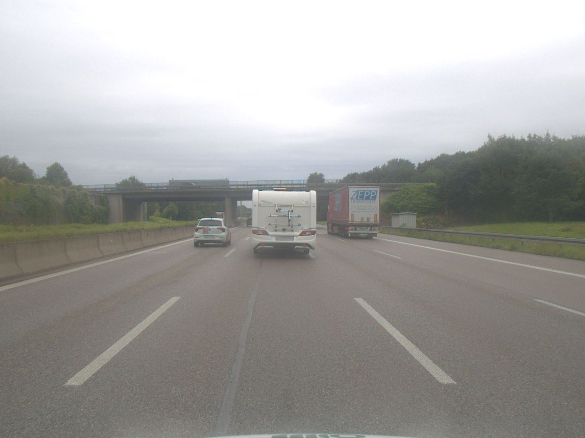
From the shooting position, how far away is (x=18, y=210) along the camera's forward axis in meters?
74.5

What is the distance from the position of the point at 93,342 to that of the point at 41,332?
43.3 inches

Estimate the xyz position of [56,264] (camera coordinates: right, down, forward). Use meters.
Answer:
(-6.68, 1.22, 16.63)

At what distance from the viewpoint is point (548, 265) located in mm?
20526

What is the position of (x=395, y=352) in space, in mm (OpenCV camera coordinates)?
(1203, 1481, 6898)

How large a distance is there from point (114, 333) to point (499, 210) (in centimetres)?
7747

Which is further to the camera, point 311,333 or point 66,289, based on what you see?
point 66,289

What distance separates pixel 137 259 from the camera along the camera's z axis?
836 inches

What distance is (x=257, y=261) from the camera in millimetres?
20909

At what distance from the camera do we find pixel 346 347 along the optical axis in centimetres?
701

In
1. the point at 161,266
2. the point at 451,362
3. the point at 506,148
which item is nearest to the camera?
the point at 451,362

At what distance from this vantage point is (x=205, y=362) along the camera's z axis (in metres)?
6.25

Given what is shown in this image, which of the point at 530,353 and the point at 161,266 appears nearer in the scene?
the point at 530,353

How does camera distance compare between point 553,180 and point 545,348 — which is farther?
point 553,180

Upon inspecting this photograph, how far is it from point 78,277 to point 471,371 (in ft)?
36.4

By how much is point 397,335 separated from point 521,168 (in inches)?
2850

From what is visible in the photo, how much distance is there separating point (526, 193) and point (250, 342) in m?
65.8

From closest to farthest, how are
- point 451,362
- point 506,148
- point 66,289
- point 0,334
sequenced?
point 451,362
point 0,334
point 66,289
point 506,148

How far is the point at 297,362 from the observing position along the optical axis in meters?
6.38

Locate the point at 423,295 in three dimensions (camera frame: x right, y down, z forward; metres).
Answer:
(2.65, 1.47, 11.99)

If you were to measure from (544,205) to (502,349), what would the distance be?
6797 centimetres

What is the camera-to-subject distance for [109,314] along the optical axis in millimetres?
9173

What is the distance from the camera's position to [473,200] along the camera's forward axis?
80046mm
